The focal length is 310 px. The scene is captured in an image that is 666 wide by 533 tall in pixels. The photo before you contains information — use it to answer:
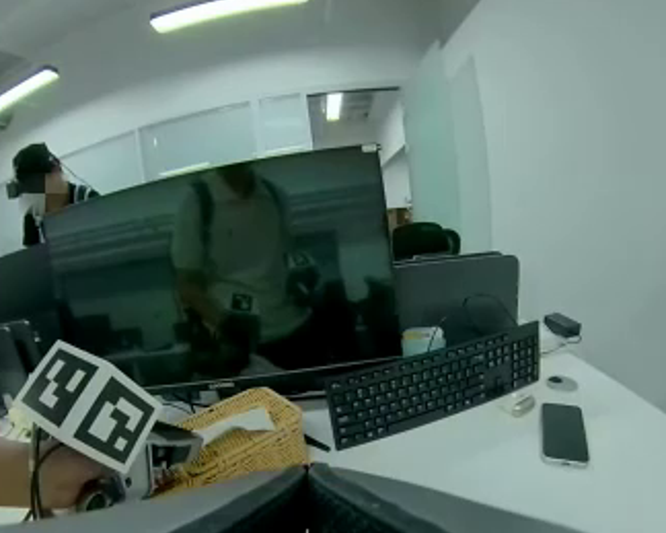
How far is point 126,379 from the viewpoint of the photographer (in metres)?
0.189

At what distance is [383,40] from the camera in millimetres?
2609

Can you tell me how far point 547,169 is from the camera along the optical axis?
1.437 m

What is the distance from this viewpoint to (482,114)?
1986mm

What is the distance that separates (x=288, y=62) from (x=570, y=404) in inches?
122.04

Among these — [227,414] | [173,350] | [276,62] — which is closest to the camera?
[227,414]

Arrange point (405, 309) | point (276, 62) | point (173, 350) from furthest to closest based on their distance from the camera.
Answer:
point (276, 62)
point (405, 309)
point (173, 350)

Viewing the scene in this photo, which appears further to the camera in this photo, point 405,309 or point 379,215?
point 405,309

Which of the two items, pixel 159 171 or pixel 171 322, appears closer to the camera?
pixel 171 322

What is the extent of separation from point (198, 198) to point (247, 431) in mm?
357

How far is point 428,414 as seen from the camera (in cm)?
47.4

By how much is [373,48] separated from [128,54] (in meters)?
2.306

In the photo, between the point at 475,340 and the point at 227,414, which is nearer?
the point at 227,414

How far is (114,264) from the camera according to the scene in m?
0.454

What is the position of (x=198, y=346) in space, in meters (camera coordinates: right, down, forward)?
(-0.219, 0.127, 0.465)

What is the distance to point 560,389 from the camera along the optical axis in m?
0.501

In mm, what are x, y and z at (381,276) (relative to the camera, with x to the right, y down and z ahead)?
(76, 16, 487)

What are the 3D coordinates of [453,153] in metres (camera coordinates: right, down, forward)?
(0.906, -0.866, 2.268)

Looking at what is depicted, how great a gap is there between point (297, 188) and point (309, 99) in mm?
2682

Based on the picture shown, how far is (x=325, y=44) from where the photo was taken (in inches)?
101.89

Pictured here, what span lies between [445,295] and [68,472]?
0.606 m

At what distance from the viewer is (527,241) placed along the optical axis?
1.655 meters

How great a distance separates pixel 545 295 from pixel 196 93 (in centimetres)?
313.7
